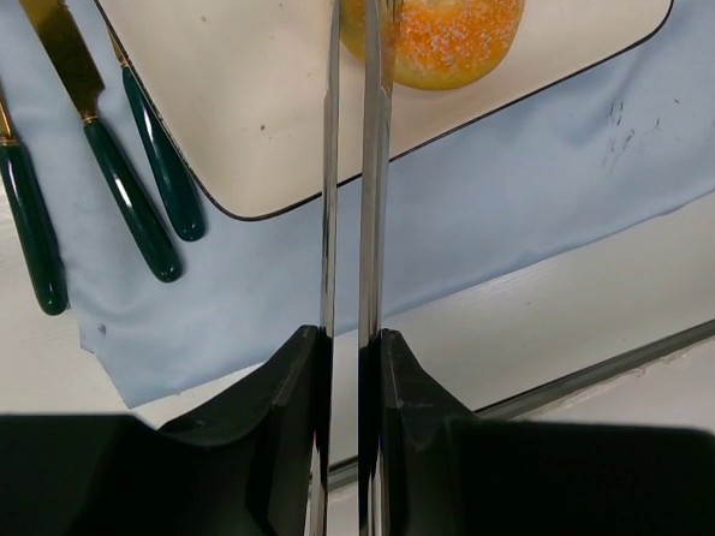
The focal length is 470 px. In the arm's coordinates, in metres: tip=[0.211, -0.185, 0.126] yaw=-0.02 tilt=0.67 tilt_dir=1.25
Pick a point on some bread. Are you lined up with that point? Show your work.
Bread: at (450, 41)
Going straight down, the gripper lands at: (308, 266)
Offset right in the image ≈ 0.053 m
Offset up in the image ≈ 0.102 m
Image right, in the arm's axes = (cos(yaw), sin(yaw)) = (cos(-0.02), sin(-0.02)) = (1.000, -0.020)
Image up, in the arm's axes = (-sin(yaw), cos(yaw)) = (0.020, 1.000)
Move = offset right * image right + offset up * image up = 0.053 * (1.000, -0.020) + 0.102 * (0.020, 1.000) = (0.055, 0.101) m
Target = tip + move = (0.211, -0.185) + (0.055, 0.101) = (0.266, -0.084) m
Distance to move = sqrt(0.055^2 + 0.101^2) = 0.115 m
Lined up (within 0.02 m)? 0.115 >= 0.02, so no
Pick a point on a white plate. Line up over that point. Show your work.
White plate: at (270, 101)
Going straight down, the gripper lands at: (308, 266)
Offset right in the image ≈ -0.018 m
Offset up in the image ≈ 0.082 m
Image right, in the arm's axes = (cos(yaw), sin(yaw)) = (cos(-0.02), sin(-0.02)) = (1.000, -0.020)
Image up, in the arm's axes = (-sin(yaw), cos(yaw)) = (0.020, 1.000)
Move = offset right * image right + offset up * image up = -0.018 * (1.000, -0.020) + 0.082 * (0.020, 1.000) = (-0.016, 0.082) m
Target = tip + move = (0.211, -0.185) + (-0.016, 0.082) = (0.195, -0.103) m
Distance to move = sqrt((-0.016)^2 + 0.082^2) = 0.084 m
Lined up before the move (within 0.02 m)? 0.084 >= 0.02, so no
